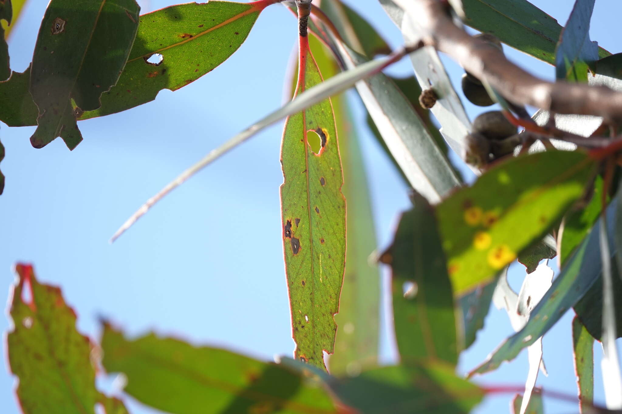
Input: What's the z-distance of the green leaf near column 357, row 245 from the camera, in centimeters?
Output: Around 29.4 cm.
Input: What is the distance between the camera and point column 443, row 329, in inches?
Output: 7.6 in.
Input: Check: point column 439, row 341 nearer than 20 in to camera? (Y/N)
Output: Y
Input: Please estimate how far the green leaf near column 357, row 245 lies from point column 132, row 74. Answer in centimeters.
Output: I get 10.2 cm.
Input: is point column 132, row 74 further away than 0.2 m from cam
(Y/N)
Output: Y
